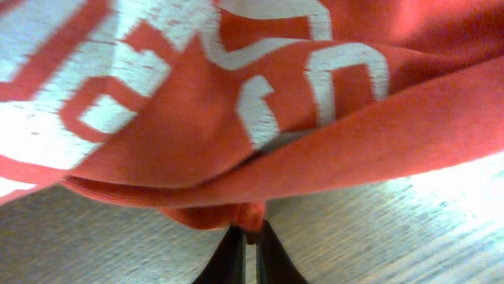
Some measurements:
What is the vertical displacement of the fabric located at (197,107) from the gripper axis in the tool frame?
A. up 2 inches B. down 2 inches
A.
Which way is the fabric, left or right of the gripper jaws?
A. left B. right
A.
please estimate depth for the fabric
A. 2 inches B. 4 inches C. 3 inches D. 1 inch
C.
